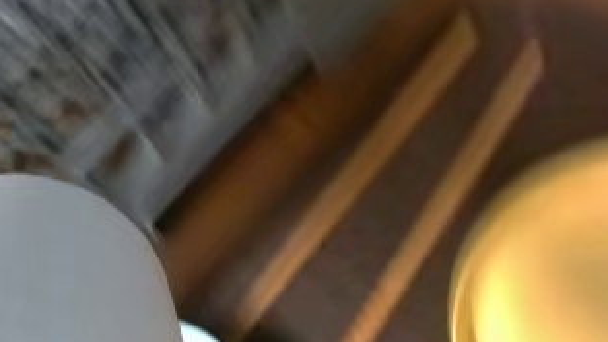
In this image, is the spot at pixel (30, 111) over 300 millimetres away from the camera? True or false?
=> true
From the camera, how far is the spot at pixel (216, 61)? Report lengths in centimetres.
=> 36 centimetres
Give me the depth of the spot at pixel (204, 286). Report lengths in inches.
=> 15 inches
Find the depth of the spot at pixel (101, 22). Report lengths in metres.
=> 0.47 metres
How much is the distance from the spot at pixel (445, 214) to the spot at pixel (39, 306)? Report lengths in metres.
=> 0.30 metres
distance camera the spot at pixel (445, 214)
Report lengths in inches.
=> 14 inches
